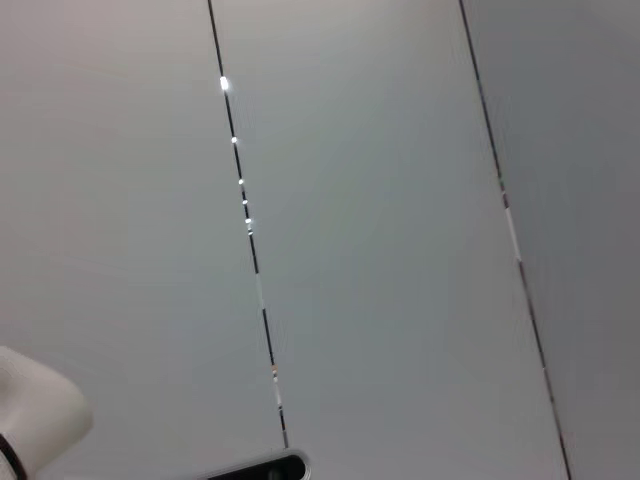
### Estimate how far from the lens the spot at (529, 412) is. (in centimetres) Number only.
92

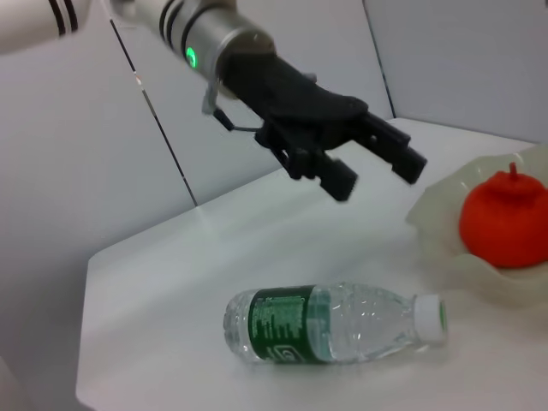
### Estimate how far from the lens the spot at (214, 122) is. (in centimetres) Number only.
89

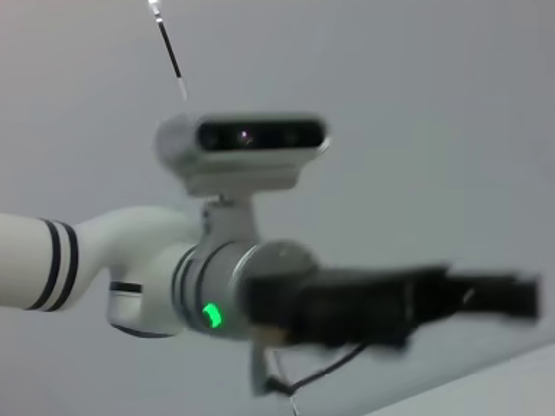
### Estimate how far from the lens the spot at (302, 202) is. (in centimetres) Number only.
87

